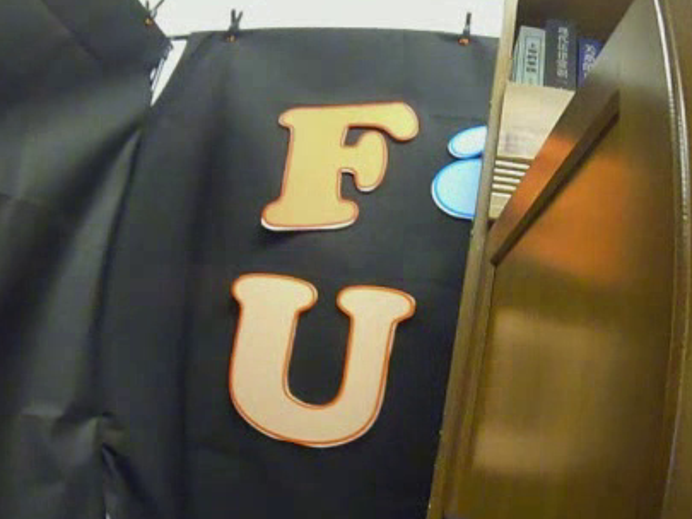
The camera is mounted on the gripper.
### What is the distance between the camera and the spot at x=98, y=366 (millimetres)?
The depth of the spot at x=98, y=366 is 867 millimetres.

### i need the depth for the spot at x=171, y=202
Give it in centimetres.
The distance from the camera to the spot at x=171, y=202 is 95.5 centimetres.

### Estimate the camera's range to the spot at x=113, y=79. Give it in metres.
In camera coordinates, the spot at x=113, y=79 has a depth of 0.936 metres.

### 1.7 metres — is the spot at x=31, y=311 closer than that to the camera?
yes

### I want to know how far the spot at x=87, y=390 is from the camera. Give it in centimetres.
From the lens, the spot at x=87, y=390 is about 83.2 centimetres away.

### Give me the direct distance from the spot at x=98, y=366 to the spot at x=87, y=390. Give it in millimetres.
The distance of the spot at x=98, y=366 from the spot at x=87, y=390 is about 53 millimetres.

